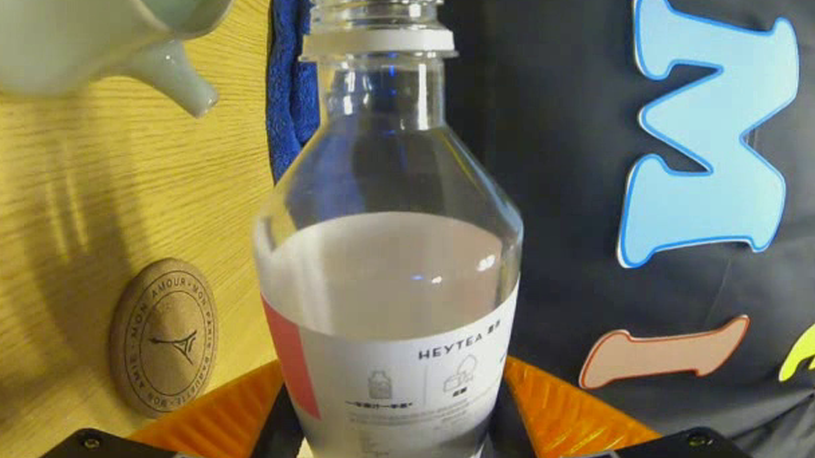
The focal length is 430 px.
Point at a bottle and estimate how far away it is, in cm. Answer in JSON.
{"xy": [385, 231], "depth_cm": 7.7}
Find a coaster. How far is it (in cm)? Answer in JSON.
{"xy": [165, 311], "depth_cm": 17.0}
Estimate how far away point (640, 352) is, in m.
0.483
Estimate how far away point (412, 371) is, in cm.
7.8
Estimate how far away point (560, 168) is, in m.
0.420
